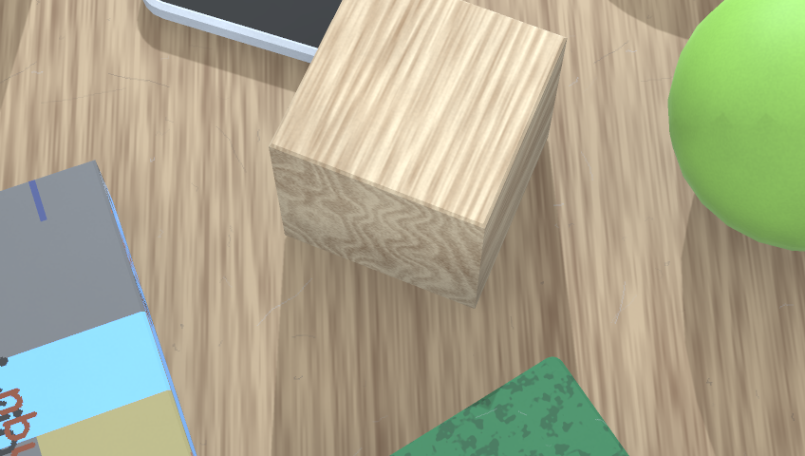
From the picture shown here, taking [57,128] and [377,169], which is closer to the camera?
[377,169]

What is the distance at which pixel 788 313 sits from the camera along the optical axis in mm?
418

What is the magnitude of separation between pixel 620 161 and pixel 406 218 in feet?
0.28

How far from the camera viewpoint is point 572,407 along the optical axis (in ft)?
1.21

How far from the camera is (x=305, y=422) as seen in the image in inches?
15.96

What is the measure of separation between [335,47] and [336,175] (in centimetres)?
3.5

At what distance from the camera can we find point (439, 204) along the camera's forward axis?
368mm

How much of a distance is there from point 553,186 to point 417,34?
0.07m

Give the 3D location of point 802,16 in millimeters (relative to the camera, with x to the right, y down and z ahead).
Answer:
(99, -52, 377)

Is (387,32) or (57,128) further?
(57,128)

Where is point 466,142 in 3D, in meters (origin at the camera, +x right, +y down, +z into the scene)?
(0.016, -0.021, 0.374)

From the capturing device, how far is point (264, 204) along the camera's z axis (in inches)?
16.95

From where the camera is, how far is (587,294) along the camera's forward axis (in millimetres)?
420

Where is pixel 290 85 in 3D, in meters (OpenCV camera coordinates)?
(-0.033, -0.042, 0.446)

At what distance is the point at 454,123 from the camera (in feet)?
1.24

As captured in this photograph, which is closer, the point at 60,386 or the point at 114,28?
the point at 60,386

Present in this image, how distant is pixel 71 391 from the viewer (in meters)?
0.38

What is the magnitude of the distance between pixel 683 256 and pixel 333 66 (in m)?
0.12

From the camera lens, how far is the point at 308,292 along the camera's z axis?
0.42m

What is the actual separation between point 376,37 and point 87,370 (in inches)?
4.36

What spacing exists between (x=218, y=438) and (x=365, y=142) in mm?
91
